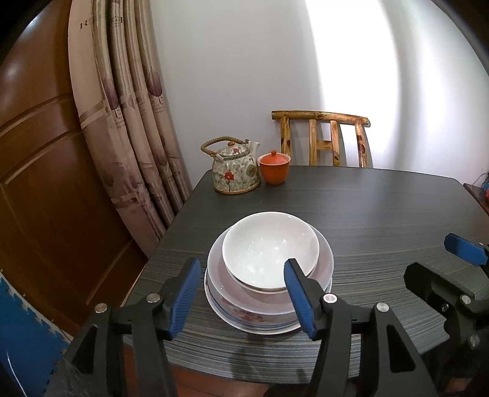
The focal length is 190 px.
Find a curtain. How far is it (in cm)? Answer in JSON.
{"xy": [128, 116], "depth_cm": 56.4}
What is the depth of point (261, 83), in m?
0.617
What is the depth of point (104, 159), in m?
0.581
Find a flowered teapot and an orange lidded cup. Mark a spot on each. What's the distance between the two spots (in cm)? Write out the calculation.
Flowered teapot: pixel (234, 169), depth: about 45.7 cm
Orange lidded cup: pixel (273, 168), depth: about 46.2 cm
Offset across the image: about 10.1 cm
Depth offset = 46.2 - 45.7 = 0.5 cm
Distance = sqrt(offset across the image^2 + depth offset^2) = sqrt(10.1^2 + 0.5^2) = 10.1 cm
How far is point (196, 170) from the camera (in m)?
0.936
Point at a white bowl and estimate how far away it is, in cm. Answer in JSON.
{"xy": [269, 247], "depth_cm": 21.7}
